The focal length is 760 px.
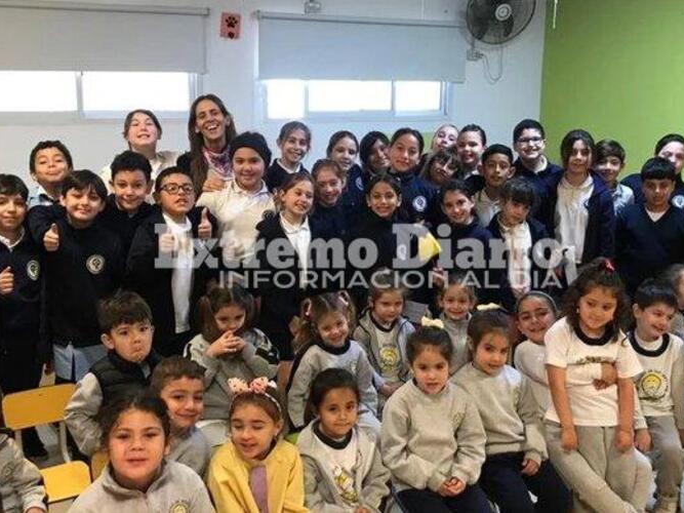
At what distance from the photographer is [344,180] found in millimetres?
3444

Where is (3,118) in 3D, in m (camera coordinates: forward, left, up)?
(4.61, 2.04, 0.83)

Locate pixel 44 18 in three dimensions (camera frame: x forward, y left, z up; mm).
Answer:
(4527, 1759, 1405)

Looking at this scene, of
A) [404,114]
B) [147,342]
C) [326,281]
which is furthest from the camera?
[404,114]

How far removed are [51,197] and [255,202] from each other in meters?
0.83

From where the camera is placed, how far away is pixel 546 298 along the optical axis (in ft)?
9.67

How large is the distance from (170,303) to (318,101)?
3.11m

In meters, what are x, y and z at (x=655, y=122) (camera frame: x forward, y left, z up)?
(5.20, -2.18, 0.93)

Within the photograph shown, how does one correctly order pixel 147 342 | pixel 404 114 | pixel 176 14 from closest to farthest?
pixel 147 342, pixel 176 14, pixel 404 114

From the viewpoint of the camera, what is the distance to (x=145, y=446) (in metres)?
1.89

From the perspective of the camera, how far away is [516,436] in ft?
8.38

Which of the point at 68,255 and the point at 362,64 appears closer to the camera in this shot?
the point at 68,255

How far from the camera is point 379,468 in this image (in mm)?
2361

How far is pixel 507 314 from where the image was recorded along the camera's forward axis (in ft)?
9.92

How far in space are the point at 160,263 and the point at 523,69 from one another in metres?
4.23

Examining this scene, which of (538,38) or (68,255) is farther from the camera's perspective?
(538,38)

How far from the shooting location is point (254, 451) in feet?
7.11

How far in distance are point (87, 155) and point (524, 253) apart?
9.58ft

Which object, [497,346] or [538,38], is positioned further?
[538,38]

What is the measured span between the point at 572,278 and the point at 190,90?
295 centimetres

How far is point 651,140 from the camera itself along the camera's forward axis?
206 inches

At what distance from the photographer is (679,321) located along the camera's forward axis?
324 cm

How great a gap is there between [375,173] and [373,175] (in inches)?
7.5
